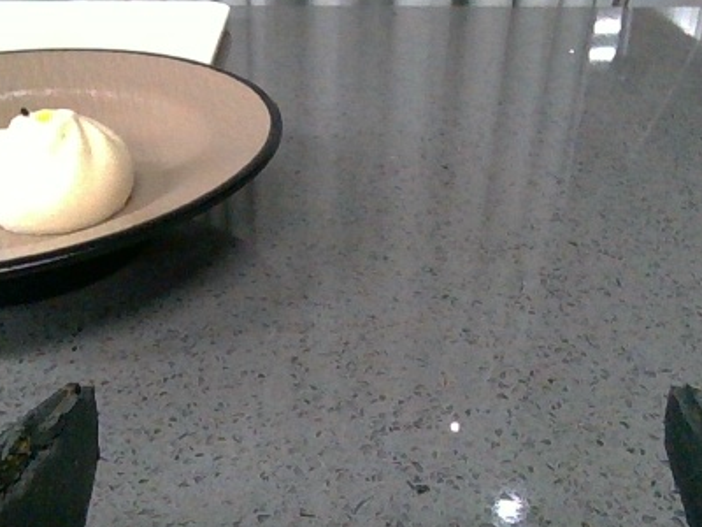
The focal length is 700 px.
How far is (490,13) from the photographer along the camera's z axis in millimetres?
696

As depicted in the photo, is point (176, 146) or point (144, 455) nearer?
point (144, 455)

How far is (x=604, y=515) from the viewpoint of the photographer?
0.596 feet

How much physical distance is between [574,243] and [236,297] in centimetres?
14.6

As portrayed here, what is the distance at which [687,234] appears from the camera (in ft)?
1.03

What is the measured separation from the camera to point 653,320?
0.840 feet

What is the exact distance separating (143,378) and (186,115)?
0.15 meters

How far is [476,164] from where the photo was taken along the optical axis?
374mm

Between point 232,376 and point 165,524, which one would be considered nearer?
point 165,524

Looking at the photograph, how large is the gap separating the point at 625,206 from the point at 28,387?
0.27 m

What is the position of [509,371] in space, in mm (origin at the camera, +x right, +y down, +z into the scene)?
(51, 35, 229)

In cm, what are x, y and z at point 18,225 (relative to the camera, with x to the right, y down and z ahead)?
(-12.5, -1.4, 25.4)

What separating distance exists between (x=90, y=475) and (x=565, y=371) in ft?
0.56

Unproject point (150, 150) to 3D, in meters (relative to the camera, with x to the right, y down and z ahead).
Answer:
(-0.093, -0.053, 0.319)

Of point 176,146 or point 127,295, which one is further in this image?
point 176,146

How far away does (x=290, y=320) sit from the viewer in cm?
24.8

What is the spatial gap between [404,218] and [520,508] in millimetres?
162

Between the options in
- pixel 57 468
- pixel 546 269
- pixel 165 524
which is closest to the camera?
pixel 57 468

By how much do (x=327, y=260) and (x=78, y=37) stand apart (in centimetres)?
39.3

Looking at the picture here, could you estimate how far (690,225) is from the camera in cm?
32.1

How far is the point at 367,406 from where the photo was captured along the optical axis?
0.697 feet

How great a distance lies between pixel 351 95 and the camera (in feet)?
1.53

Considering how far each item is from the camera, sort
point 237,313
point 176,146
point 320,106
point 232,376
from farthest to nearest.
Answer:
point 320,106 > point 176,146 > point 237,313 > point 232,376
